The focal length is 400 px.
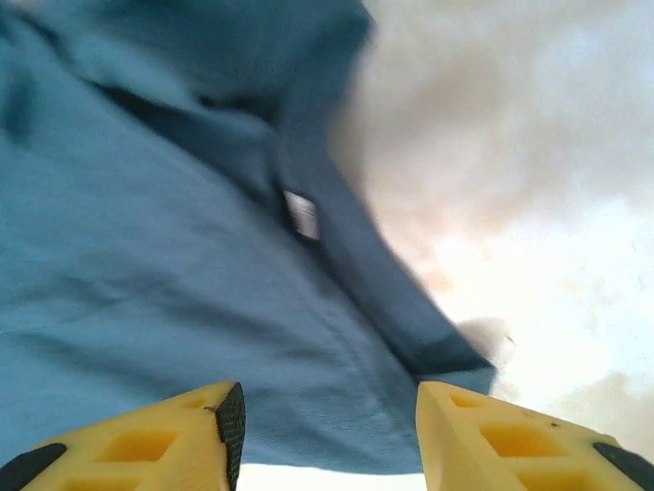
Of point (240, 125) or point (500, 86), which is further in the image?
point (240, 125)

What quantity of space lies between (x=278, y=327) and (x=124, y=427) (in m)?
0.10

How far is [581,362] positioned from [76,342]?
0.23 meters

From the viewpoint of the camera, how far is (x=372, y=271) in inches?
6.28

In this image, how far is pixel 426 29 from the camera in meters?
0.14

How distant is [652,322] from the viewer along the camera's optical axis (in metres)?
0.14

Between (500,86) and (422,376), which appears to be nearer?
(500,86)

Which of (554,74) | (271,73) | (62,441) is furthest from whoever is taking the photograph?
(271,73)

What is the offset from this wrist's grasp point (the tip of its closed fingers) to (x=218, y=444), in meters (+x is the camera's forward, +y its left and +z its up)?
(-0.018, 0.021, -0.001)

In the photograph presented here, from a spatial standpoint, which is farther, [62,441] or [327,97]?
[327,97]

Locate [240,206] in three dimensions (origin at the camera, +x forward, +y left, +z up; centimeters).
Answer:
(16.6, 3.6, 1.8)

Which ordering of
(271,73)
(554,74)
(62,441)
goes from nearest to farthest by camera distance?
(62,441) → (554,74) → (271,73)

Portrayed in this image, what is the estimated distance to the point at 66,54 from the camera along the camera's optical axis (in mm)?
166

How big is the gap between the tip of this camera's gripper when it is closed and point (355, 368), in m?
0.07

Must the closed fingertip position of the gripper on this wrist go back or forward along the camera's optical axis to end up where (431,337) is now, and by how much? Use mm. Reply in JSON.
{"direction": "forward", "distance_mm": 65}

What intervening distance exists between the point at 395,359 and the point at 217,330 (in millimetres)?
80

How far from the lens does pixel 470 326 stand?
154 mm

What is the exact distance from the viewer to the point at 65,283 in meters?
0.20

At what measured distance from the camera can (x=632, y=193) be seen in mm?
134

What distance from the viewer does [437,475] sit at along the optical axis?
0.08m

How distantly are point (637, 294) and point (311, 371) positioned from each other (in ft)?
0.41

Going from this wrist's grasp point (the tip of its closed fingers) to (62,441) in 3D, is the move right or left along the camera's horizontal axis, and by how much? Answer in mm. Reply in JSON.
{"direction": "left", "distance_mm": 44}

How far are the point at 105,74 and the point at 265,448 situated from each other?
174mm

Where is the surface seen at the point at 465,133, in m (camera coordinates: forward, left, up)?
(0.143, -0.049, 0.042)

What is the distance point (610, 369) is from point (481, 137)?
9.6 cm

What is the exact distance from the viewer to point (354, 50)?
14.7cm

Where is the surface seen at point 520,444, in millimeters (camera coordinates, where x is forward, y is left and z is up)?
(71, -35, -35)
